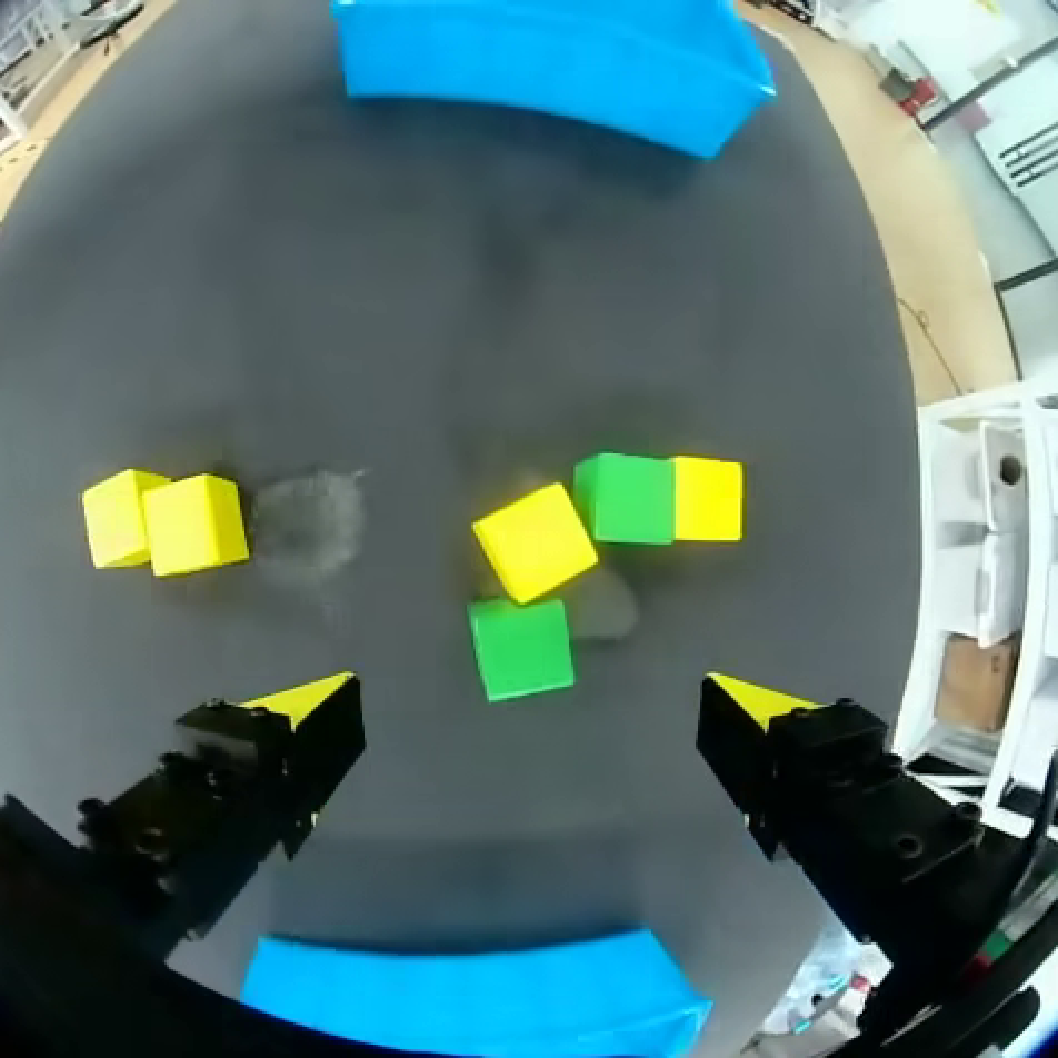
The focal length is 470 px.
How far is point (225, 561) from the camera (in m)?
0.130
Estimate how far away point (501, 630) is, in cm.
14.4
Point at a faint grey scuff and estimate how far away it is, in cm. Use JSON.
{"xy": [312, 523], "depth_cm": 15.9}
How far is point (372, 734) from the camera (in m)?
0.160
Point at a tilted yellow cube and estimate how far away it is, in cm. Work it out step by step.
Position in the image: (536, 541)
Opposite edges: (492, 566), (581, 522)
Size in pixels = sqrt((581 - 492)**2 + (566 - 522)**2) = 99 px
True size ~ 3.2 cm
Distance = focal length * true size / size in pixels = 470 * 3.2 / 99 = 15.2 cm
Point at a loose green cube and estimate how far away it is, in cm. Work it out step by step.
Position in the image: (523, 647)
Opposite edges: (476, 653), (571, 641)
Size in pixels = sqrt((571 - 476)**2 + (653 - 641)**2) = 96 px
True size ~ 3.0 cm
Distance = focal length * true size / size in pixels = 470 * 3.0 / 96 = 14.7 cm
